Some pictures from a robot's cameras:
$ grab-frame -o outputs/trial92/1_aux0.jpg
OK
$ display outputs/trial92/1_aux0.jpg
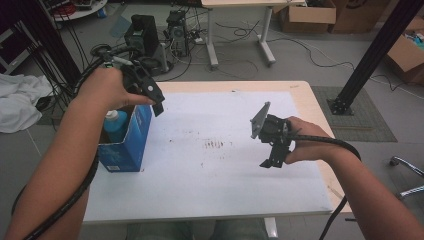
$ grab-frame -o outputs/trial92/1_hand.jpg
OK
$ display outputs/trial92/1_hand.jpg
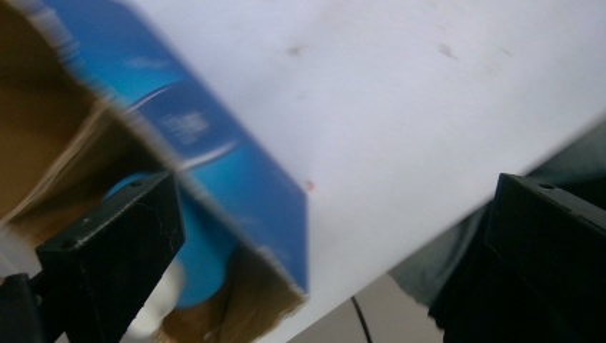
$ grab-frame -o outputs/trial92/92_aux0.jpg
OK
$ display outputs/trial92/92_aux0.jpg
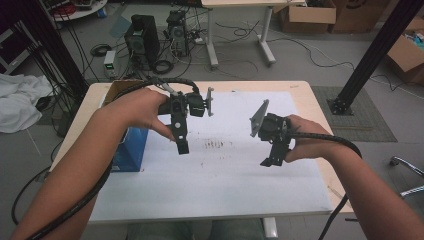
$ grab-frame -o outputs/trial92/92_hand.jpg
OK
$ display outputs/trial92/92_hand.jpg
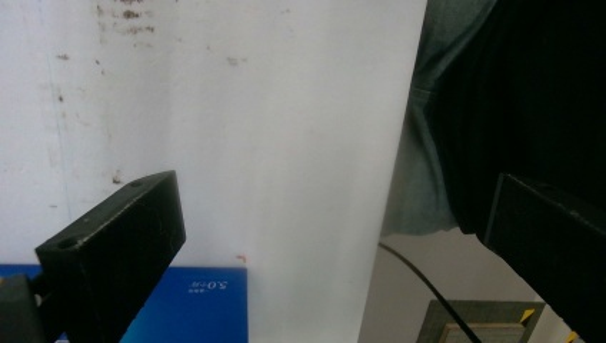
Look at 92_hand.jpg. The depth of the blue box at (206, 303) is 10.3 inches.
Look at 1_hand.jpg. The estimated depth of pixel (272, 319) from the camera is 7.7 inches.
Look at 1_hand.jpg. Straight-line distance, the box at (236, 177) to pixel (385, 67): 7.3 inches.
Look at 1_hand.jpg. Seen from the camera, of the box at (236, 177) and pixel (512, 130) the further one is pixel (512, 130).
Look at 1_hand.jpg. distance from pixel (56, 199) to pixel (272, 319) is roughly 6.2 inches
